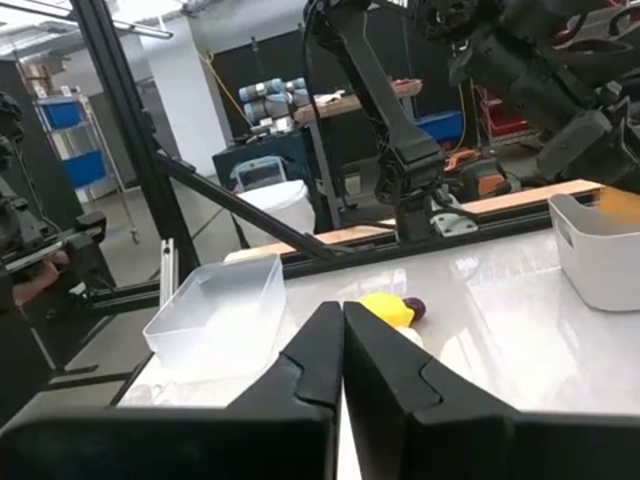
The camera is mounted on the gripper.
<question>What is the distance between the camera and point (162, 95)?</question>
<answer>roughly 4.279 m</answer>
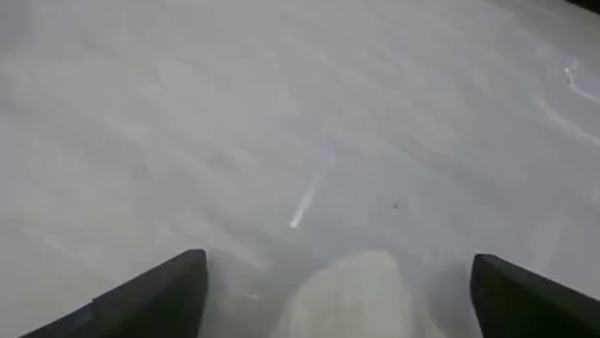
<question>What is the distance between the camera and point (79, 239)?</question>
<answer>roughly 0.115 m</answer>
